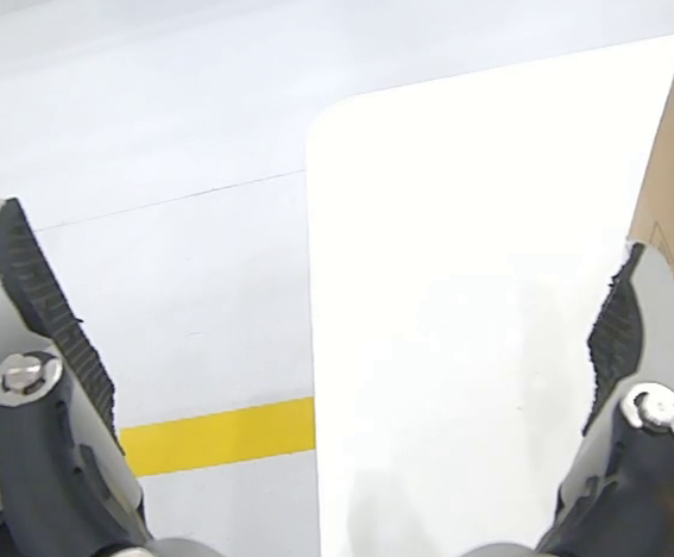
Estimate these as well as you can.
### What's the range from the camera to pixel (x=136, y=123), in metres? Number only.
1.613

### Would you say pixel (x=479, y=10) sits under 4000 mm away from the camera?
Yes

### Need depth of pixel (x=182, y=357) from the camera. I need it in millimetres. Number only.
1153

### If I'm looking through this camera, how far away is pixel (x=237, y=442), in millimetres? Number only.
1047

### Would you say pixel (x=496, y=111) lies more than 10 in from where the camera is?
Yes

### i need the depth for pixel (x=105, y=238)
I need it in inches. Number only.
54.0

